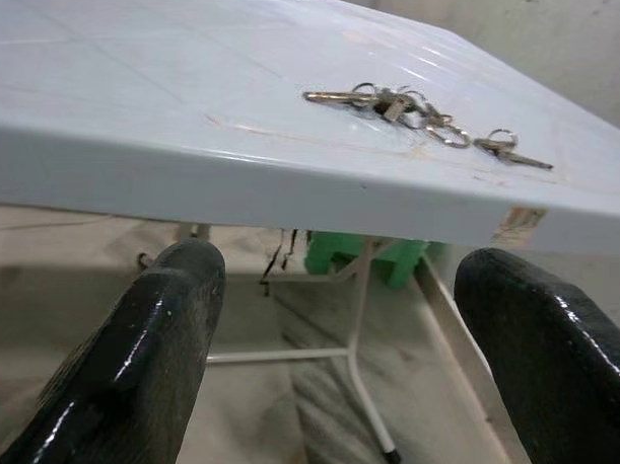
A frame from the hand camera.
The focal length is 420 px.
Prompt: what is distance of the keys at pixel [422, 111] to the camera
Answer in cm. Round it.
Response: The camera is 36 centimetres from the keys at pixel [422, 111].

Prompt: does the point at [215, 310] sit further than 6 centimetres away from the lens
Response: yes

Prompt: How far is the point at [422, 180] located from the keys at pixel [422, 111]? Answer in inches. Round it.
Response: I'd say 5 inches.

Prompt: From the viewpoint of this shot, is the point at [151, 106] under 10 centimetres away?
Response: no

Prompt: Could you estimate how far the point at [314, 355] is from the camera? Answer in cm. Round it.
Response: The depth is 94 centimetres.

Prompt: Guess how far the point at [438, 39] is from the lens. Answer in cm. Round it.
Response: The depth is 79 centimetres.

